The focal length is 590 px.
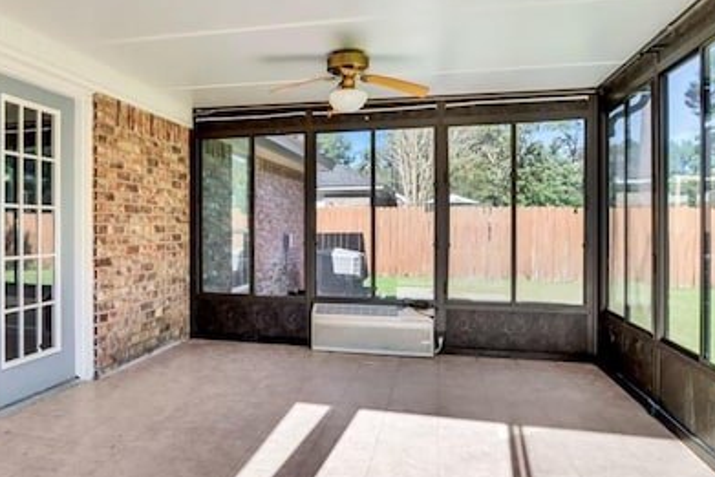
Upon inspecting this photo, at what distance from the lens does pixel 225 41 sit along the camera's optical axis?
157 inches

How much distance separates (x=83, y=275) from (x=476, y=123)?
398cm

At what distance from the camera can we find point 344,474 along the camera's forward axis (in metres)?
3.06

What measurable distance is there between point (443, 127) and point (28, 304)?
417cm

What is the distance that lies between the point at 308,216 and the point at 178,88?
191 cm

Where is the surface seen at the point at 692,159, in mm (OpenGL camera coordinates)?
(2040, 495, -3986)

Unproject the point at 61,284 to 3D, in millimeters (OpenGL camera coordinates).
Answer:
(-2291, -356, -4258)

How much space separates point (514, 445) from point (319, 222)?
130 inches

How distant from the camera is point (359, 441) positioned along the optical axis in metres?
3.53

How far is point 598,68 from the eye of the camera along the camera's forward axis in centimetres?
509

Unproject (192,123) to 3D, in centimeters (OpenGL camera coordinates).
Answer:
(-186, 130, -635)

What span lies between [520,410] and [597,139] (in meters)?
2.85

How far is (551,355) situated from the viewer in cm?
597

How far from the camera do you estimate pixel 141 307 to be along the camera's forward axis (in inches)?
210

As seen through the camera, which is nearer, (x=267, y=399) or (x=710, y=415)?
(x=710, y=415)

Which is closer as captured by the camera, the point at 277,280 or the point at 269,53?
the point at 269,53

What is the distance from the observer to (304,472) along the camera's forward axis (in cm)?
305

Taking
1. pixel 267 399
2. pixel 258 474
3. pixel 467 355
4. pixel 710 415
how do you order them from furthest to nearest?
pixel 467 355 > pixel 267 399 > pixel 710 415 > pixel 258 474

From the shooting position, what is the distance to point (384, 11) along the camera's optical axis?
3.57 m

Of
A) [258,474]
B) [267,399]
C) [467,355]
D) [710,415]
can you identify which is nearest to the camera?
[258,474]

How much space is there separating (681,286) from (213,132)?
4.55 meters

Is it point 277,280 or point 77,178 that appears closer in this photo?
point 77,178

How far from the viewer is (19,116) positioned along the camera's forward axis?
378cm
